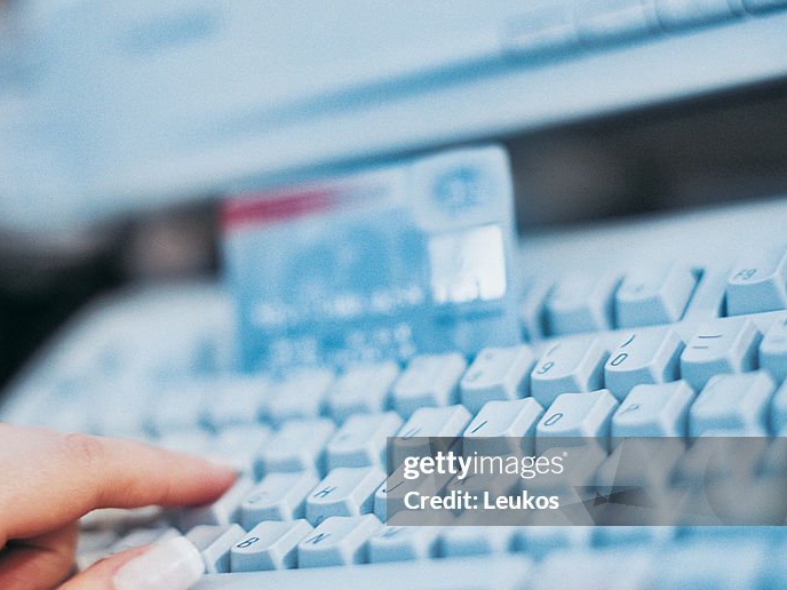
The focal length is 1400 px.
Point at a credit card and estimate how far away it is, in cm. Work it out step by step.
Location: (375, 263)
Edges: (235, 295), (514, 232)
Span in the image = √((514 - 235)² + (295 - 232)²) = 286 px
Physical span ≈ 7.9 cm
Depth = focal length · physical span / span in the image = 1400 · 7.9 / 286 = 38.7 cm
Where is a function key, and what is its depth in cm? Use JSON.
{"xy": [765, 282], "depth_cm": 32.7}
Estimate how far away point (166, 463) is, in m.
0.346
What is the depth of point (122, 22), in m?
0.490
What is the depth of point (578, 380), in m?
0.325
